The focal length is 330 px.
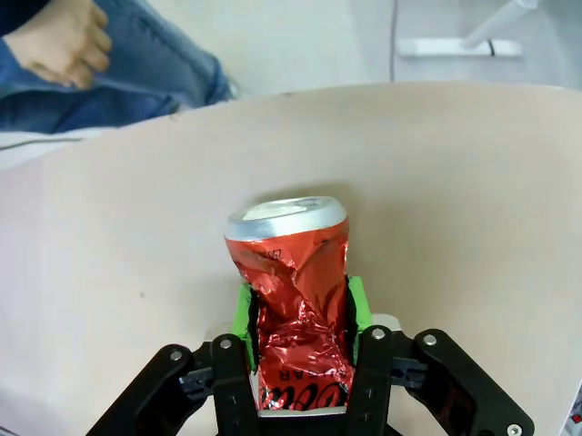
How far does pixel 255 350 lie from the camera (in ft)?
0.387

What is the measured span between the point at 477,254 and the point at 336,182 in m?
0.084

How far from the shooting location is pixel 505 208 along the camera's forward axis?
14.9cm

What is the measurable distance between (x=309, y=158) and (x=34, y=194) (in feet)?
0.609

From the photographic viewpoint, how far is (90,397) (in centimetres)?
20.5

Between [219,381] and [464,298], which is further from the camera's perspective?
[464,298]

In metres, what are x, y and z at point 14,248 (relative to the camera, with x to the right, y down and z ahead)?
(-0.210, 0.019, 0.188)

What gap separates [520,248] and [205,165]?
17.4 centimetres

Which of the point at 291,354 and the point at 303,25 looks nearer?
the point at 291,354

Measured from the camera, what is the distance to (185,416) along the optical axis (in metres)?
0.099

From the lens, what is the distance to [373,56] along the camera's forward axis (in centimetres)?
86.6

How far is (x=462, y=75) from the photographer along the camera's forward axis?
0.840m

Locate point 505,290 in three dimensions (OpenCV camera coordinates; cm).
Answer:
(11.9, 3.7, 15.6)

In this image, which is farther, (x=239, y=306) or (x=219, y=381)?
(x=239, y=306)

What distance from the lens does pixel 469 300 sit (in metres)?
0.159

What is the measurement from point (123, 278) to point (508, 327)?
0.231 metres

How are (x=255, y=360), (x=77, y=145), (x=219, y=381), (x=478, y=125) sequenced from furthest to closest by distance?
(x=77, y=145) → (x=478, y=125) → (x=255, y=360) → (x=219, y=381)

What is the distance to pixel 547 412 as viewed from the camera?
0.168 meters

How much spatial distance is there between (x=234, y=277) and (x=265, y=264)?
5.6 cm

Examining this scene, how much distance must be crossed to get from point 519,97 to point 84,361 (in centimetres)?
32.8

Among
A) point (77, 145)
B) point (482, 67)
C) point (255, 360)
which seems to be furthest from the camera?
point (482, 67)

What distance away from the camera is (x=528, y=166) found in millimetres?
144

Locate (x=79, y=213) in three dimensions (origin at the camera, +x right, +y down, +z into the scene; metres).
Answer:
(-0.129, -0.007, 0.175)
